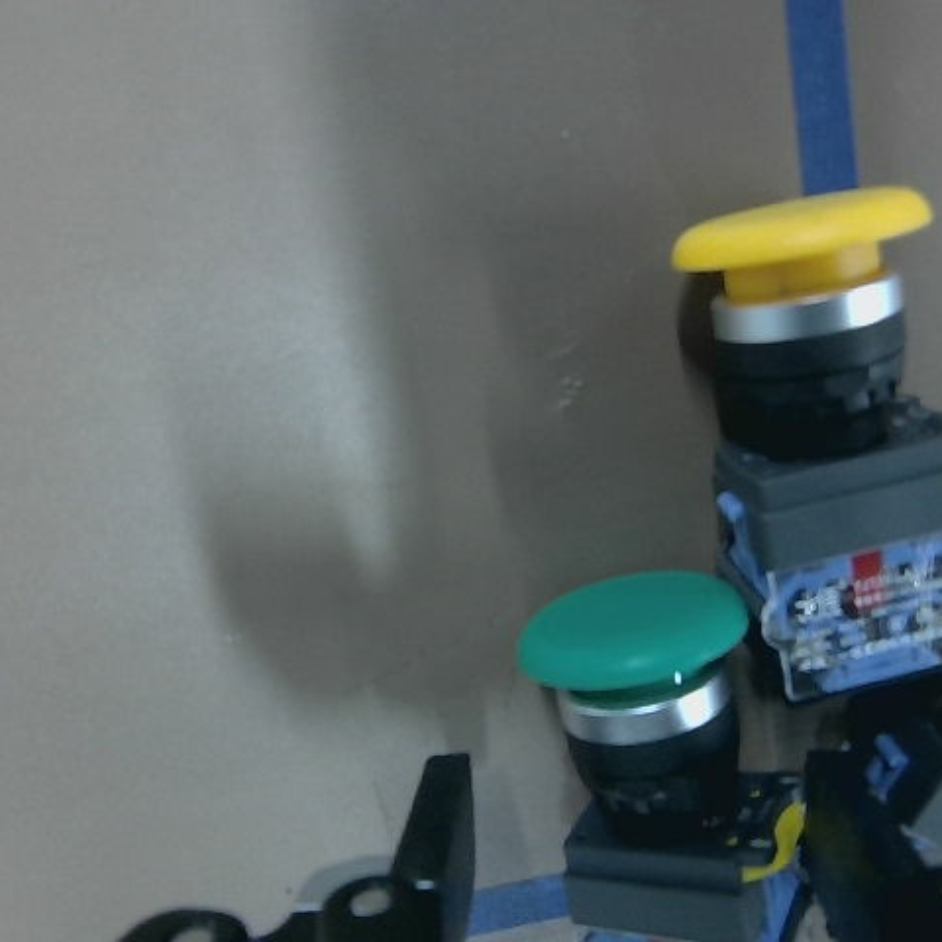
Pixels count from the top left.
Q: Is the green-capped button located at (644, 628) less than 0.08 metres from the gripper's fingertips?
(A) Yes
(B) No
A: (A)
